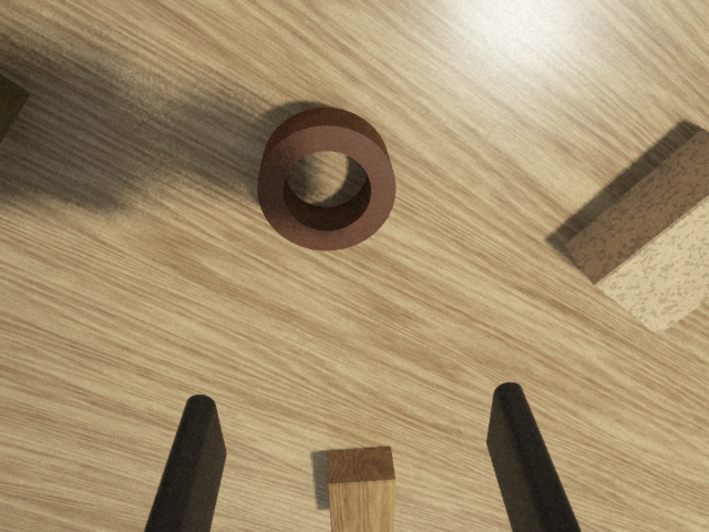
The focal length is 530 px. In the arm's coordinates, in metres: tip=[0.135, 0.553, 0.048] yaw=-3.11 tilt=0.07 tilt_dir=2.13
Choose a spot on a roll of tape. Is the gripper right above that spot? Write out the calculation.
Roll of tape: at (320, 220)
Spot straight below the gripper: (340, 229)
Error right in the picture: about -0.008 m
Error up in the picture: about 0.000 m
Picture right, in the arm's axes = (cos(yaw), sin(yaw)) = (cos(-3.11), sin(-3.11)) = (-1.000, -0.032)
Picture up, in the arm's axes = (-sin(yaw), cos(yaw)) = (0.032, -1.000)
Move = error right * picture right + error up * picture up = -0.008 * (-1.000, -0.032) + 0.000 * (0.032, -1.000) = (0.008, 0.000) m
Goal = tip + move = (0.135, 0.553) + (0.008, 0.000) = (0.143, 0.553) m
Distance to move = sqrt(0.008^2 + 0.000^2) = 0.008 m
Lined up (within 0.02 m)? 0.008 < 0.02, so yes
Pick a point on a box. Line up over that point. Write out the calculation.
Box: at (655, 241)
Spot straight below the gripper: (340, 229)
Error right in the picture: about 0.117 m
Error up in the picture: about -0.006 m
Picture right, in the arm's axes = (cos(yaw), sin(yaw)) = (cos(-3.11), sin(-3.11)) = (-1.000, -0.032)
Picture up, in the arm's axes = (-sin(yaw), cos(yaw)) = (0.032, -1.000)
Move = error right * picture right + error up * picture up = 0.117 * (-1.000, -0.032) + (-0.006) * (0.032, -1.000) = (-0.117, 0.002) m
Goal = tip + move = (0.135, 0.553) + (-0.117, 0.002) = (0.018, 0.555) m
Distance to move = sqrt((-0.117)^2 + 0.002^2) = 0.117 m
Lined up to begin with (within 0.02 m)? 0.117 >= 0.02, so no
